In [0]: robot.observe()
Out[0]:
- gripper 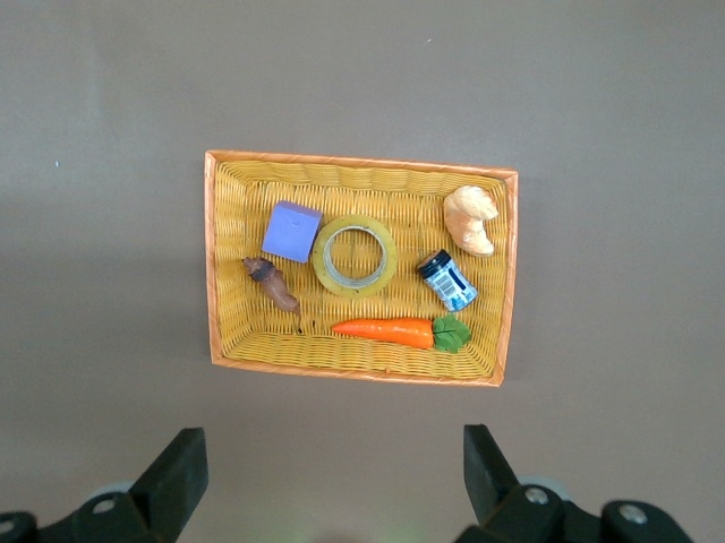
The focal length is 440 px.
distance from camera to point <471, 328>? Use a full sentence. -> In camera coordinates, point <471, 328> has a depth of 611 mm.
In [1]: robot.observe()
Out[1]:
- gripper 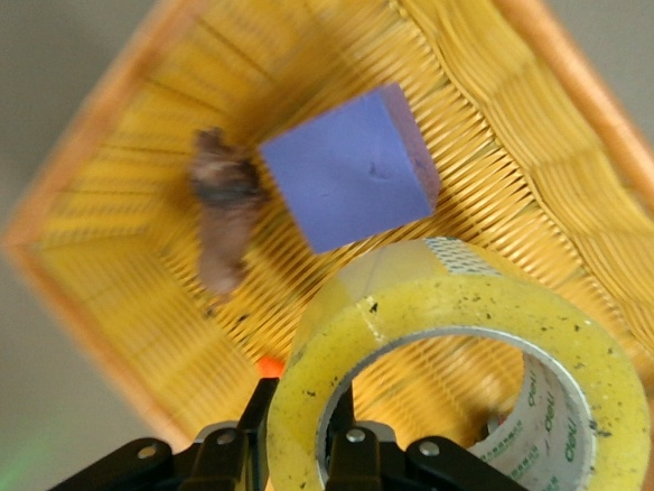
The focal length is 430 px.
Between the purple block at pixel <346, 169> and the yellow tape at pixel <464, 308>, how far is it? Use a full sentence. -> The direct distance between the yellow tape at pixel <464, 308> and the purple block at pixel <346, 169> works out to 96 mm.
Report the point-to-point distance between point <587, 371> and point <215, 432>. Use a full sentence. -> The estimated distance from point <215, 432> to point <587, 371> is 102 mm.
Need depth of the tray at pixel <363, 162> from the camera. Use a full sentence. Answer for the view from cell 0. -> In camera coordinates, the tray at pixel <363, 162> has a depth of 540 mm.
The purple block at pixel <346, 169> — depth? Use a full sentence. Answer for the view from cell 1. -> From the lens, the purple block at pixel <346, 169> is about 191 mm away.
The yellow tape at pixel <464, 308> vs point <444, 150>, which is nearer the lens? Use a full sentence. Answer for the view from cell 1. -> Looking at the yellow tape at pixel <464, 308> and point <444, 150>, the camera sits closer to the yellow tape at pixel <464, 308>.
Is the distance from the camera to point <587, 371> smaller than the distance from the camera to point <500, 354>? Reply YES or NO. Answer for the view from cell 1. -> YES
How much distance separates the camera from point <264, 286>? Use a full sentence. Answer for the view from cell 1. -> Relative to the camera, point <264, 286> sits at a depth of 287 mm.
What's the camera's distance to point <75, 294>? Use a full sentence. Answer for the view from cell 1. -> The camera is separated from point <75, 294> by 257 mm.
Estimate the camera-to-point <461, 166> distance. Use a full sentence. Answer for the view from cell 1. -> The estimated depth of point <461, 166> from the camera is 235 mm.
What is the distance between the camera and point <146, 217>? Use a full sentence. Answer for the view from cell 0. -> The distance between the lens and point <146, 217> is 624 mm.
